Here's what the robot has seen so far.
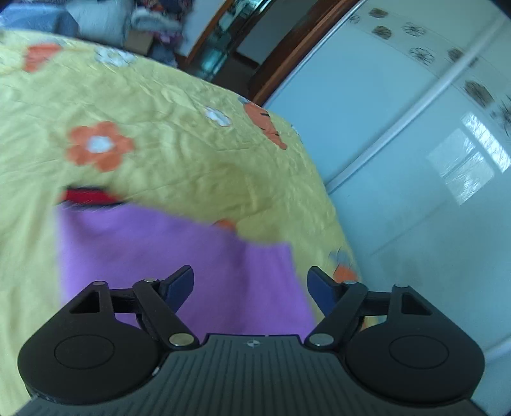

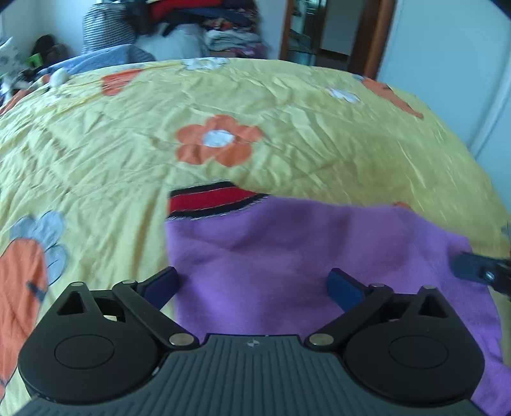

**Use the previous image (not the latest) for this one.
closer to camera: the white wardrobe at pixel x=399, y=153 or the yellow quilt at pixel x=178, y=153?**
The yellow quilt

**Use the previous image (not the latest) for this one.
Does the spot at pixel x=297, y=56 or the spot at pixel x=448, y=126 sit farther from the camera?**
The spot at pixel x=297, y=56

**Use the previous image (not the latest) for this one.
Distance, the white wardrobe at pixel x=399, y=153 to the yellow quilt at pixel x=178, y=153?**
67.1 centimeters

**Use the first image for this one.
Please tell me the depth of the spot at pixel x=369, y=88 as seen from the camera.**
76.9 centimeters

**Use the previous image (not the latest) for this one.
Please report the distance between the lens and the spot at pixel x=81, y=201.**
17.7 centimeters

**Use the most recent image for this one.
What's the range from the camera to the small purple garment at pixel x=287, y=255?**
14.2 centimeters

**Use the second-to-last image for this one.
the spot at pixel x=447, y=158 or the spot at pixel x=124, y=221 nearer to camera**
The spot at pixel x=124, y=221

